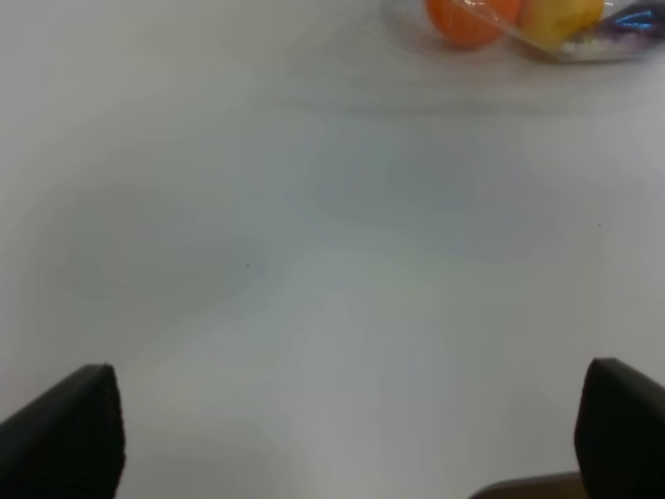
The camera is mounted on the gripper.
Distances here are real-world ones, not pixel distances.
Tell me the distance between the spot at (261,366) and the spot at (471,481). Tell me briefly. ~14.5 centimeters
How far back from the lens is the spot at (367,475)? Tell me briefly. 36.9 centimeters from the camera.
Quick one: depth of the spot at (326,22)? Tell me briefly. Somewhere near 58.9 centimeters.
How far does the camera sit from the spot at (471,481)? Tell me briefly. Looks like 36.9 centimeters.
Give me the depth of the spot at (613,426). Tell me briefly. That's 11.0 centimeters.
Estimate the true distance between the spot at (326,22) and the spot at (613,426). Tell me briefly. approx 54.1 centimeters
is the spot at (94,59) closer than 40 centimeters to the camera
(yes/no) No.
